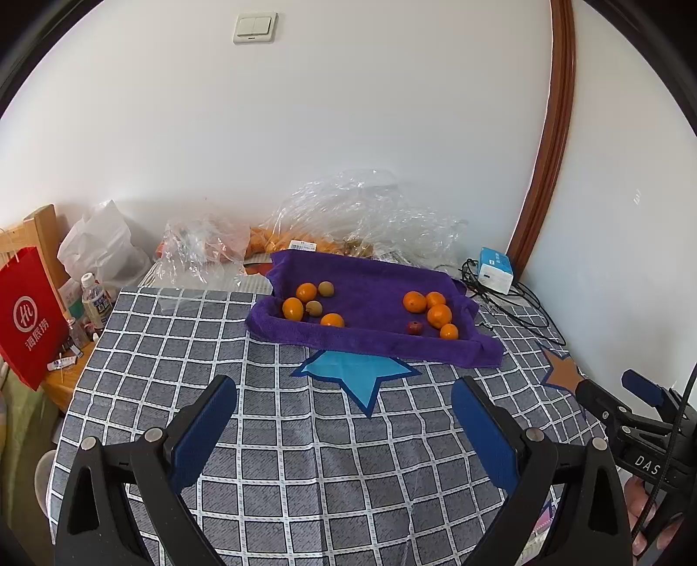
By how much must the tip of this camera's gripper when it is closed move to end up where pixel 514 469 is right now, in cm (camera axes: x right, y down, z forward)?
(5.0, 1.4, -7.5)

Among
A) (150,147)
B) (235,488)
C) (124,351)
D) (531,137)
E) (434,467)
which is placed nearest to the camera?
(235,488)

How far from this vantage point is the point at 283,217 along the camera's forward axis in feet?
1.759

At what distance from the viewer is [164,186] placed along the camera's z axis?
0.493 m

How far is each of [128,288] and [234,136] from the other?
1.236ft

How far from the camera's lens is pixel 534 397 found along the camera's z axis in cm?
31.6

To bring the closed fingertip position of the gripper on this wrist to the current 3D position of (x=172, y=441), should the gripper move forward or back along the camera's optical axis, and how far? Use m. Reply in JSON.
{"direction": "back", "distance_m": 0.070}

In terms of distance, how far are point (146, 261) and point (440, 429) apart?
0.707m

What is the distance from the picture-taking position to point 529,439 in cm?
6.2

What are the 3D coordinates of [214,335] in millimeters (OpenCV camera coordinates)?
(-183, 47, 347)

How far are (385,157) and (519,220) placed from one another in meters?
0.459

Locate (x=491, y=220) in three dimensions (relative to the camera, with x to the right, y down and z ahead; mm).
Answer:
(419, -235, 655)

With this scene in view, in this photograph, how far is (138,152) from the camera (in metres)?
0.422

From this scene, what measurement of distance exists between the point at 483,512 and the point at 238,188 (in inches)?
28.04

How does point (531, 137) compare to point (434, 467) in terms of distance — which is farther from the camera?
point (531, 137)

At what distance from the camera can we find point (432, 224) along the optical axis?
1.814 ft

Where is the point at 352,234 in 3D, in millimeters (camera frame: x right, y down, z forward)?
(18, -150, 578)

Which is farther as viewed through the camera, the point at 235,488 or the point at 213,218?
the point at 213,218

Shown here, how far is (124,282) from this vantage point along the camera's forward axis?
1.528 feet

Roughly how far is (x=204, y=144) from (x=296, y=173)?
0.744 ft

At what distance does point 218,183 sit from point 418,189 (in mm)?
471

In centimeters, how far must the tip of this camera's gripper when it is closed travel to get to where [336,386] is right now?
20.3

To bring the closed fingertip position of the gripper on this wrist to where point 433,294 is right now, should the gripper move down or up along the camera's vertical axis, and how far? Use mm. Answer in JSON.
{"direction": "up", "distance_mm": 50}

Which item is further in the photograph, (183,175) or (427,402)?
(183,175)

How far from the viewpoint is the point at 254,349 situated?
0.341m

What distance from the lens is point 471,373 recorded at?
1.195ft

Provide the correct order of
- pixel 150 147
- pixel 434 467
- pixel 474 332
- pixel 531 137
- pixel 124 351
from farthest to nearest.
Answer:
pixel 531 137 → pixel 150 147 → pixel 474 332 → pixel 124 351 → pixel 434 467
